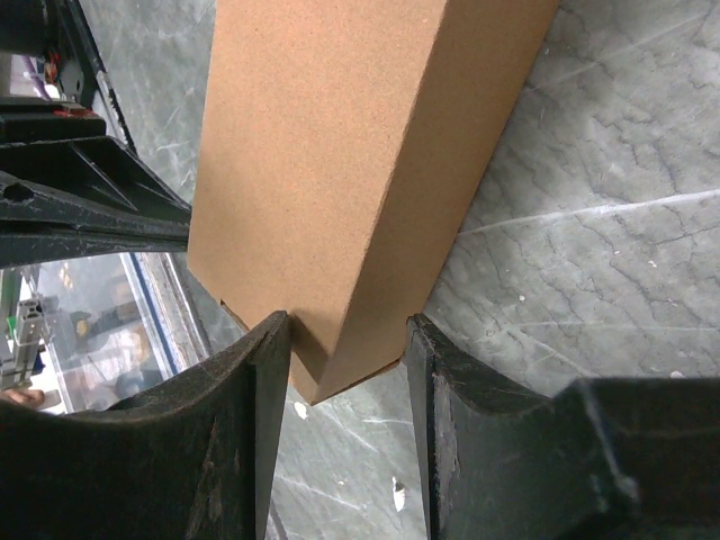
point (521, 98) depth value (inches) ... 5.4
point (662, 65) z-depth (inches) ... 4.4
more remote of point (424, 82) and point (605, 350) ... point (605, 350)
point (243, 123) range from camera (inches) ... 5.8
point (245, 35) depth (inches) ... 5.5
